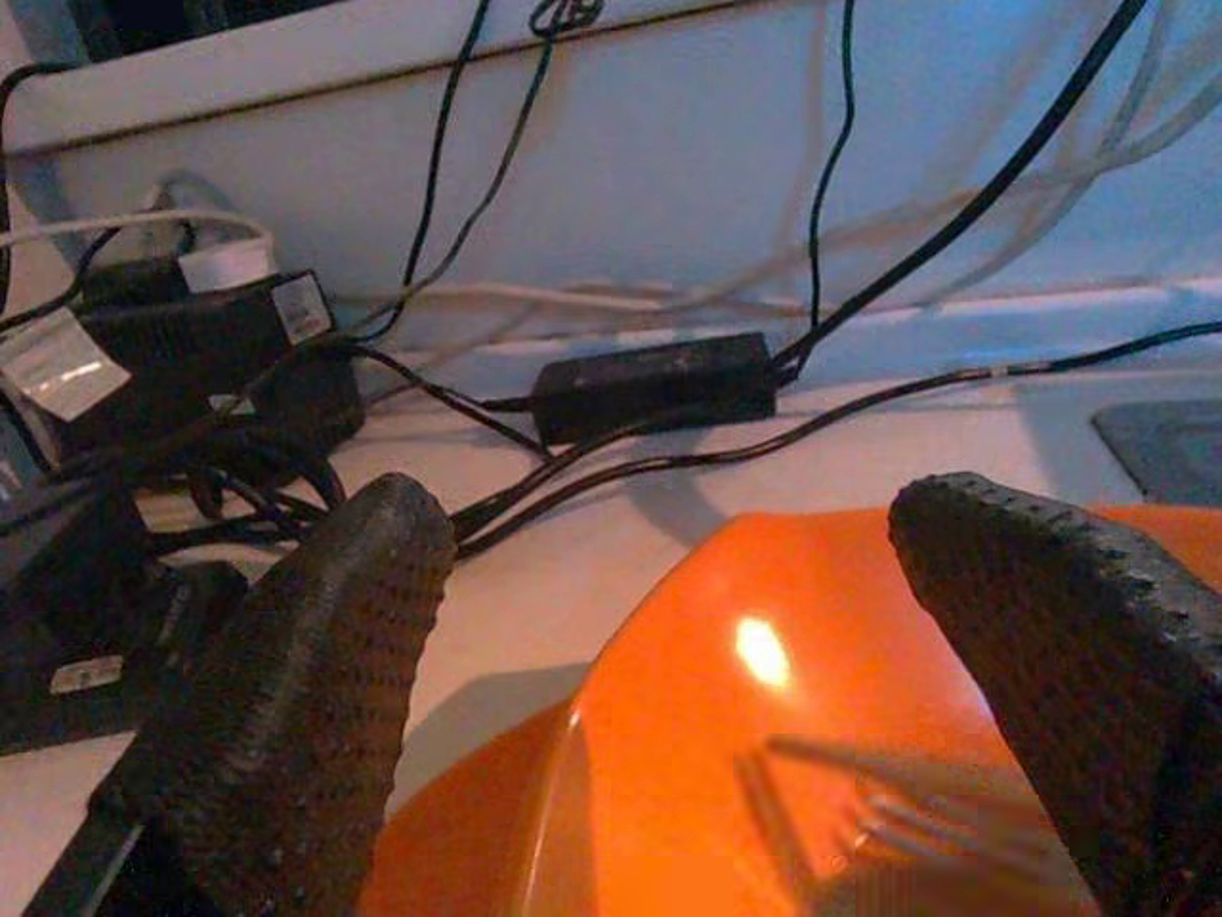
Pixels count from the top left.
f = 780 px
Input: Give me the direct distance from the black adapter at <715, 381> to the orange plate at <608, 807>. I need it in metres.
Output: I get 0.280 metres.
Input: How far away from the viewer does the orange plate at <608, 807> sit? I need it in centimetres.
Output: Its depth is about 15.4 centimetres.
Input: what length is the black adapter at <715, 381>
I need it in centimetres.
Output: Roughly 13.0 centimetres.
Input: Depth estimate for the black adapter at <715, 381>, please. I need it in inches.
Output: 16.0 inches or so.
